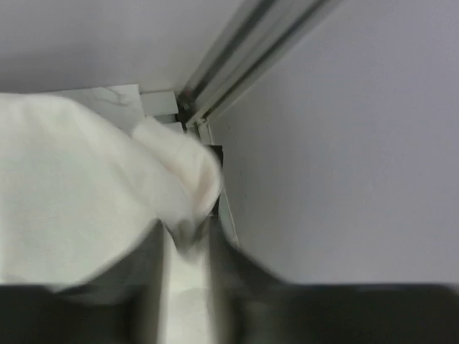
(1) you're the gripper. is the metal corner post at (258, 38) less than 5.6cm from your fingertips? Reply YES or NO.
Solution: NO
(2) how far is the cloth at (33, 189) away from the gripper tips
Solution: Roughly 10.2cm.
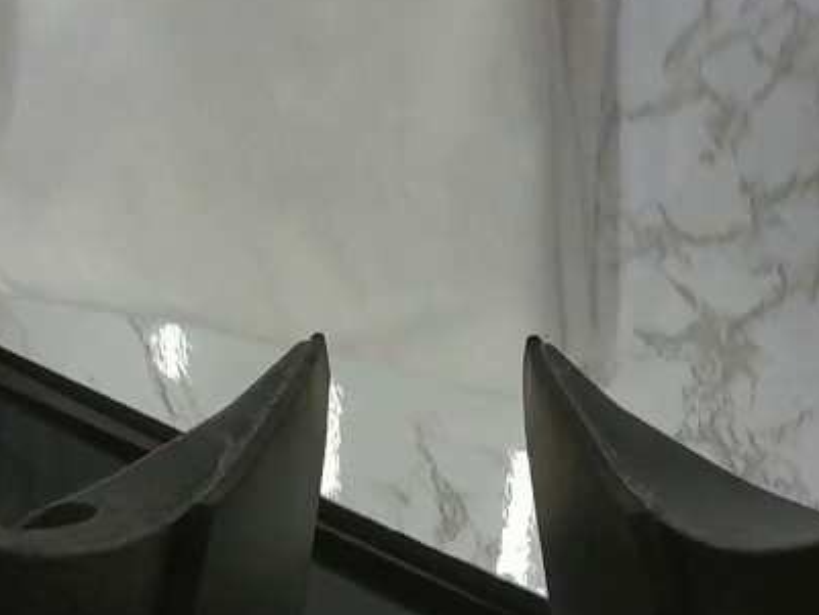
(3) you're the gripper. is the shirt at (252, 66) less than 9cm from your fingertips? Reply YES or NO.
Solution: NO
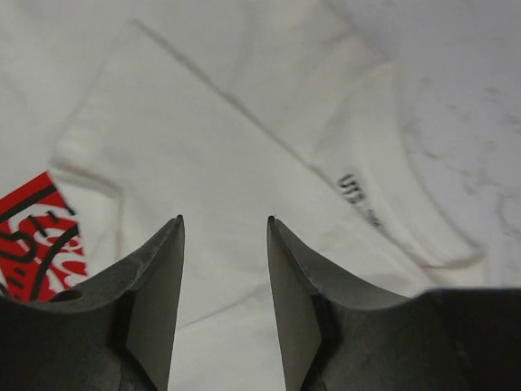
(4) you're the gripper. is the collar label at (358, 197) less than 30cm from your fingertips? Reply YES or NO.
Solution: YES
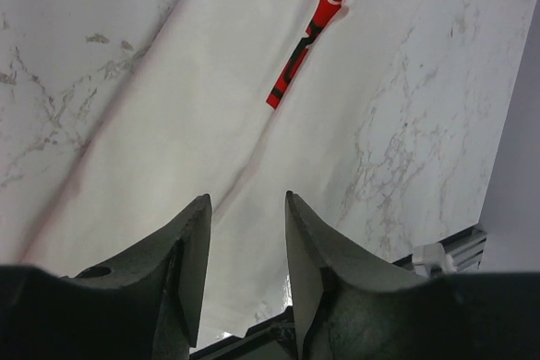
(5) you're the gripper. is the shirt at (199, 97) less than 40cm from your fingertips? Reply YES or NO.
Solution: YES
